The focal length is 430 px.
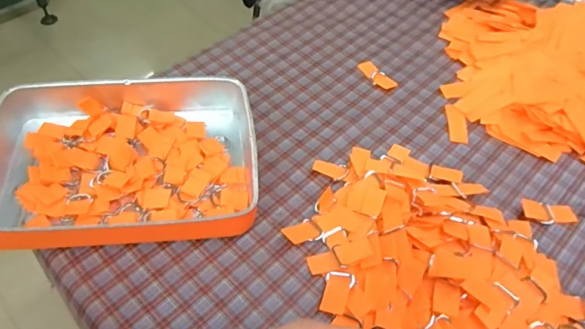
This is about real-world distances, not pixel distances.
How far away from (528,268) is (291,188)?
23.0 centimetres

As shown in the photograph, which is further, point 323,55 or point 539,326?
point 323,55

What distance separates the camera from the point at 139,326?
1.162 feet

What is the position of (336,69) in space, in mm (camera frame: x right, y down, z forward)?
(56, -126, 587)

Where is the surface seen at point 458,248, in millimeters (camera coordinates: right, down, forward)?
(149, 77, 409)

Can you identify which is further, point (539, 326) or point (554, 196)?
point (554, 196)

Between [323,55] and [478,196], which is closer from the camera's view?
[478,196]

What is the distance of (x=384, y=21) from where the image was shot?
2.152 ft

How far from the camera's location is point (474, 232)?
42.5cm

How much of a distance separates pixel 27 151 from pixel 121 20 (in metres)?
1.581

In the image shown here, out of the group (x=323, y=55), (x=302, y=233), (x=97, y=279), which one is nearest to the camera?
(x=97, y=279)

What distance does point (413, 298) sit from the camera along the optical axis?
380 mm

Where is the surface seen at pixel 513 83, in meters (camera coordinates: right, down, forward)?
(0.265, -0.097, 0.560)

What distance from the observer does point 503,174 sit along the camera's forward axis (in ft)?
1.655

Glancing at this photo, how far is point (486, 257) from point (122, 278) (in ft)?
1.080

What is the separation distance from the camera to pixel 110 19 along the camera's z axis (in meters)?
1.812

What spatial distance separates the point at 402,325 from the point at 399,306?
0.016m

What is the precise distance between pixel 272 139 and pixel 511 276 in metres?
0.270

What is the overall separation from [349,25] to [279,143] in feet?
0.828

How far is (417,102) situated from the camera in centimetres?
56.0

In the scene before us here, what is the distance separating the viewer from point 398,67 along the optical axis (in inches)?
23.49

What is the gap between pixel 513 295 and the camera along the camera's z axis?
1.287 ft

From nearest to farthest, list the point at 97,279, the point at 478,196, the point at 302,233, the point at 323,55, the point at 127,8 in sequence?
the point at 97,279 < the point at 302,233 < the point at 478,196 < the point at 323,55 < the point at 127,8
